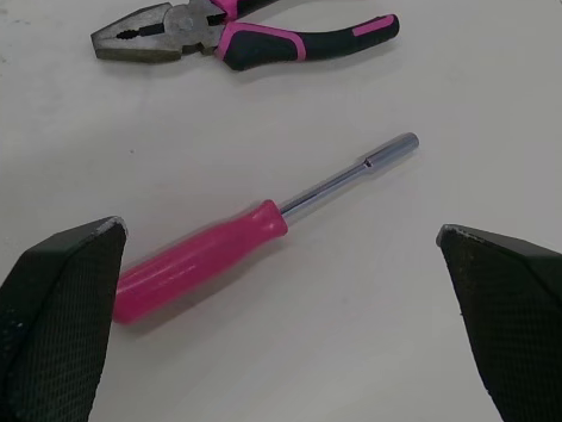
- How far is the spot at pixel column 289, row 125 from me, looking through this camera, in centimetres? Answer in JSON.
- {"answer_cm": 23.4}
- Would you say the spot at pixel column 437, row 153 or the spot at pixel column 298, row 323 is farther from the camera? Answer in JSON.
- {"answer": "spot at pixel column 437, row 153"}
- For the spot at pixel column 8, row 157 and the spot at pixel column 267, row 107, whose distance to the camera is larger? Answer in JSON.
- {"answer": "spot at pixel column 267, row 107"}
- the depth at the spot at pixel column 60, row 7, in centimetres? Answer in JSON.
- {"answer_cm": 21.0}
